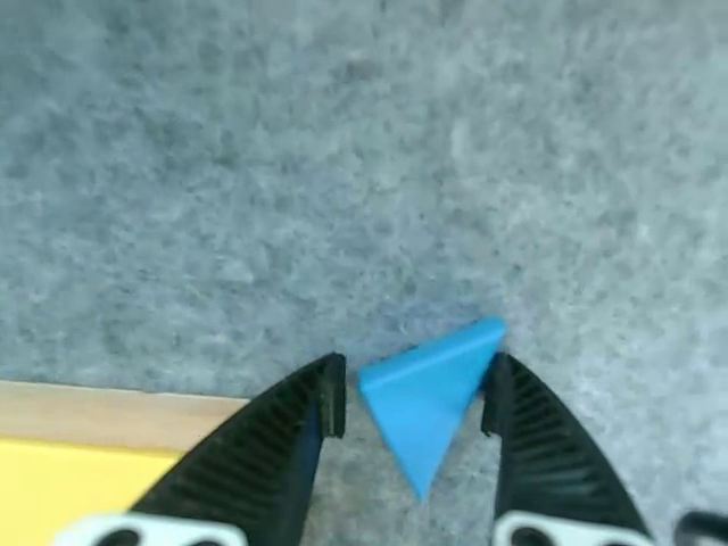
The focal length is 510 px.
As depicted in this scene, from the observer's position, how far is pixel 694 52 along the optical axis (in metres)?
0.098

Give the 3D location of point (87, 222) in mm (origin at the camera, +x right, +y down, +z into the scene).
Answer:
(-64, -11, 113)

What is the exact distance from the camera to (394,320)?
0.115m

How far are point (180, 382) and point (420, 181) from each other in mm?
73

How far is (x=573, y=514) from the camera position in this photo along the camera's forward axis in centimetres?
7.7

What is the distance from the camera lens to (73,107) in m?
0.106

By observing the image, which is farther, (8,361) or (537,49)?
(8,361)

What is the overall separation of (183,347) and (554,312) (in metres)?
0.085

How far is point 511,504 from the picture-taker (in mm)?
79

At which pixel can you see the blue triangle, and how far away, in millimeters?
(430, 387), 112 millimeters

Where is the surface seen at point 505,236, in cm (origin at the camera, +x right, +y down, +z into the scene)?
(2.7, -0.8, 10.9)

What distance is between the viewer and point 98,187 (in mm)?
111

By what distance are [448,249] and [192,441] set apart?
2.84 inches

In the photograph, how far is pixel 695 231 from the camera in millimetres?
107

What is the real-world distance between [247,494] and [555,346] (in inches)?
2.81

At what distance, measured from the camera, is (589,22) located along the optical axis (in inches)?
3.82
